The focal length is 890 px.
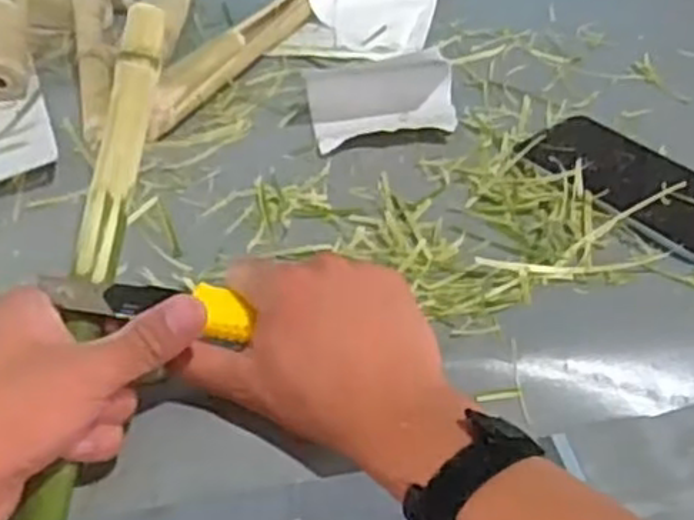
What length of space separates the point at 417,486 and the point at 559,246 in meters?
0.217

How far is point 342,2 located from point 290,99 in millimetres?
155

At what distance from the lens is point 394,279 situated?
436 millimetres

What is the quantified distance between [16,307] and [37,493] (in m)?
0.081

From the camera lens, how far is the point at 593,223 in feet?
1.813

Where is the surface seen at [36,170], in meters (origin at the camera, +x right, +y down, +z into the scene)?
(-0.199, -0.056, 0.641)

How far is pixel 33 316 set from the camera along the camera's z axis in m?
0.413

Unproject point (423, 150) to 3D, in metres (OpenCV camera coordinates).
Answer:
(0.055, -0.076, 0.638)

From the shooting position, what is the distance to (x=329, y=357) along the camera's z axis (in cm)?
40.6

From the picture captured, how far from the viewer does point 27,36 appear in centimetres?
75.7

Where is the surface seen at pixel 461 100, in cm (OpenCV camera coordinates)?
(8.9, -12.0, 68.8)

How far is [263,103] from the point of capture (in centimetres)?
69.5

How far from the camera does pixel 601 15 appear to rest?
79.7 centimetres

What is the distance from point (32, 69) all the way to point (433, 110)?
0.299 m

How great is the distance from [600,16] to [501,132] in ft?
0.752

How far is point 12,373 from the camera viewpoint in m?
0.385

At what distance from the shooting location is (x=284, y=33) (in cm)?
77.2

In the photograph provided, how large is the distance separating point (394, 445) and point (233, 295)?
0.362 ft
